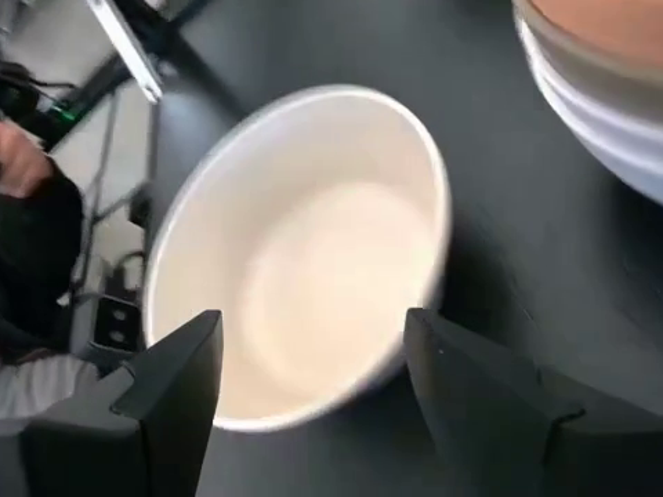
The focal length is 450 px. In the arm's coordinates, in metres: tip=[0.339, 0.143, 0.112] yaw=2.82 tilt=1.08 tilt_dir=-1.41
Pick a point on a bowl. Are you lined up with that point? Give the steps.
Bowl: pixel (303, 239)
Going straight down, the gripper lands at: (488, 409)
Error right in the image ≈ -0.083 m
Error up in the image ≈ 0.114 m
Image right, in the arm's axes = (cos(yaw), sin(yaw)) = (cos(2.82), sin(2.82)) = (-0.949, 0.316)
Image up, in the arm's axes = (-sin(yaw), cos(yaw)) = (-0.316, -0.949)
Move = error right · image right + error up · image up = -0.083 · (-0.949, 0.316) + 0.114 · (-0.316, -0.949) = (0.043, -0.134) m
New position = tip + move = (0.339, 0.143) + (0.043, -0.134) = (0.382, 0.009) m
Length of the move = √(0.043² + (-0.134)²) = 0.141 m
Lined up (within 0.02 m)? 0.141 ≥ 0.02, so no
